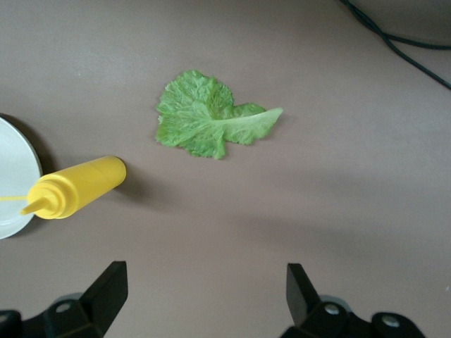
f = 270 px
### If the photo were rotated 90 degrees clockwise, which would be further right: the leaf or the yellow squeeze bottle located at (61, 191)?
The leaf

### A horizontal scan of the image sees the yellow squeeze bottle located at (61, 191) before the leaf. At which edge, left or right, does the scan finish?
Right

### If a waterline drawn on the image rose steadily from its bottom edge, which of the leaf or the yellow squeeze bottle located at (61, 191) would it reach last?
The leaf

### To slide the leaf toward the yellow squeeze bottle located at (61, 191), which way should I push it, right or left, from the camera's view?
Left

### Does the part of the white plate located at (19, 162) fall inside the right half of the frame?
No

